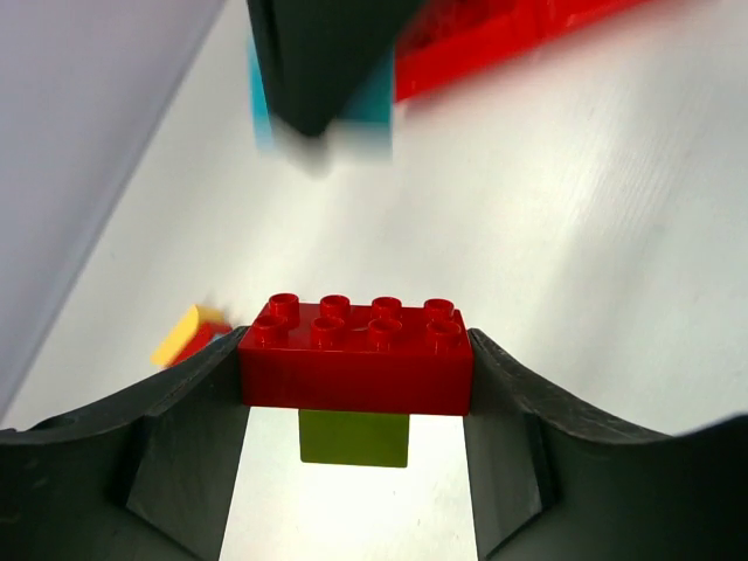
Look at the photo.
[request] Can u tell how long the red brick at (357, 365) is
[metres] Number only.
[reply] 0.063
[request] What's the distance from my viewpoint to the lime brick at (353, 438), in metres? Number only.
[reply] 0.129
